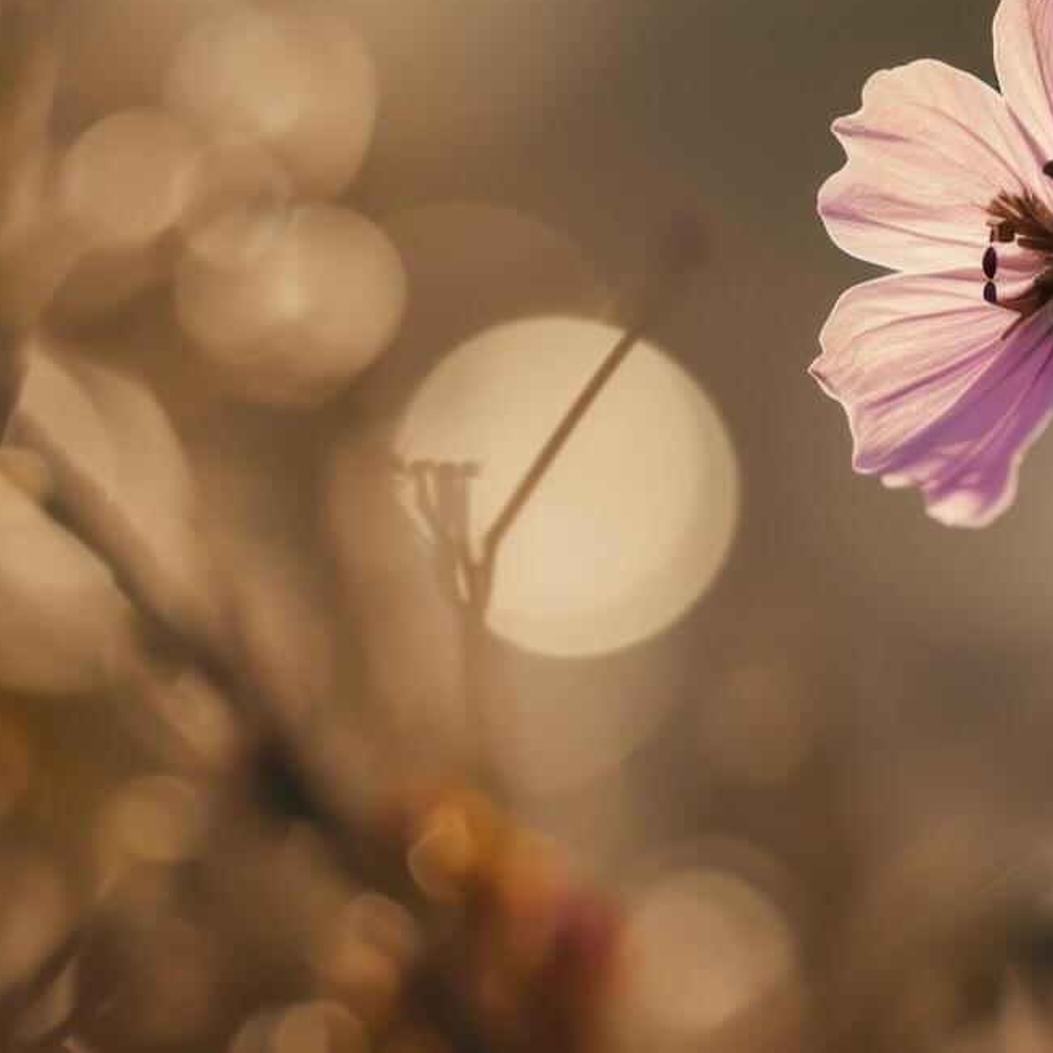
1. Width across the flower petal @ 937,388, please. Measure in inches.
0.6
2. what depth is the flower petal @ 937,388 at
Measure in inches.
8.6
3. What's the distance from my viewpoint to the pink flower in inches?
8.9
